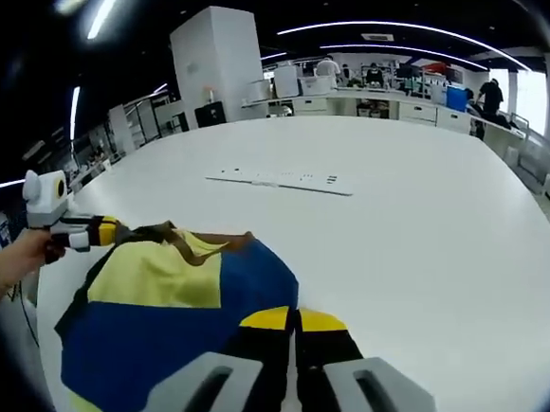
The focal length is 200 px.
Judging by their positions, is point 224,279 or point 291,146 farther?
point 291,146

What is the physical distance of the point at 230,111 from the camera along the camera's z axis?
8.098 feet

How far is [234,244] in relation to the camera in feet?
0.602

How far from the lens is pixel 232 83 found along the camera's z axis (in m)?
2.373

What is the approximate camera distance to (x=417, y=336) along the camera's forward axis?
0.318ft

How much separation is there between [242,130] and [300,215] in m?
0.658

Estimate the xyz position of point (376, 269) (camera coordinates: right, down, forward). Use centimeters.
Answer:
(9.3, 5.8, 16.0)

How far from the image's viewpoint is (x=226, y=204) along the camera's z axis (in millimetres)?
307

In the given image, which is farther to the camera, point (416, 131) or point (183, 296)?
point (416, 131)

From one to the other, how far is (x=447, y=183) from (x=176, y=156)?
31.27 inches

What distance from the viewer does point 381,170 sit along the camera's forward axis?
0.310 metres

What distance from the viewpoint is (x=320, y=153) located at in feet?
1.350

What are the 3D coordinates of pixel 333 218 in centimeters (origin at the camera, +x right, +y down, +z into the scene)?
(7.0, 1.5, 23.2)

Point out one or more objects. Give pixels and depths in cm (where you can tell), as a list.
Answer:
- counter [422,246]: 16.5 cm
- garment [166,322]

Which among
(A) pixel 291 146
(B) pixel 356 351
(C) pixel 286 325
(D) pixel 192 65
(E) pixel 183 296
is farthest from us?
(D) pixel 192 65

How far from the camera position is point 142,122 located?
4.628 m

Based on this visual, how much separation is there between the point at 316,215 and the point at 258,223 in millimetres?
73

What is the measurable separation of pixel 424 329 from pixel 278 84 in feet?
8.111
